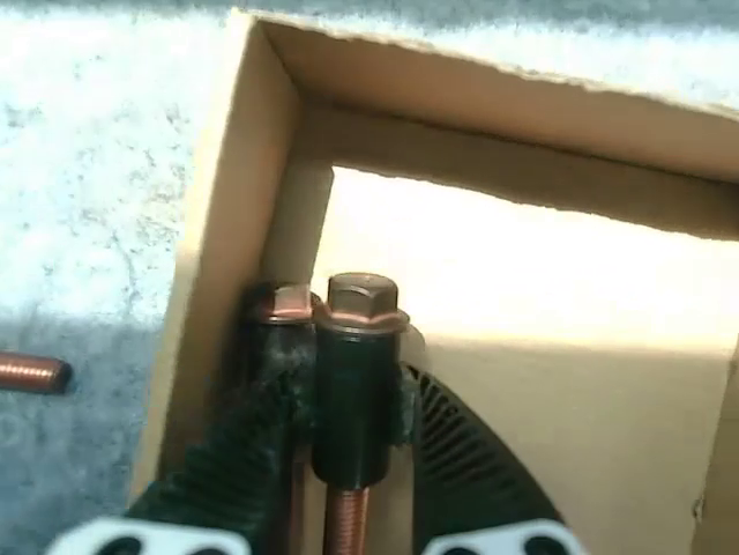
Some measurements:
Query: checking depth order, point (452, 300) or point (350, 377) nearer the camera?
Result: Point (452, 300) and point (350, 377) differ in depth, and the closer of them is point (350, 377).
Query: Let me know the depth of the sleeved bolt at (355, 370).
Result: The estimated depth of the sleeved bolt at (355, 370) from the camera is 0.115 m.
Query: What distance separates point (370, 243) from the camera?
Result: In this image, the depth of point (370, 243) is roughly 0.150 m.
Query: Depth comparison between the cardboard box at (219, 231) and point (674, 198): which is farther?
Result: In this photo, of the cardboard box at (219, 231) and point (674, 198), the more distant one is point (674, 198).
Query: Is distance camera to point (550, 73) smaller than 0.08 m?
Result: No
Query: Point (513, 169) is how far from the camera?
Result: From the viewpoint of this photo, point (513, 169) is 0.151 m away.
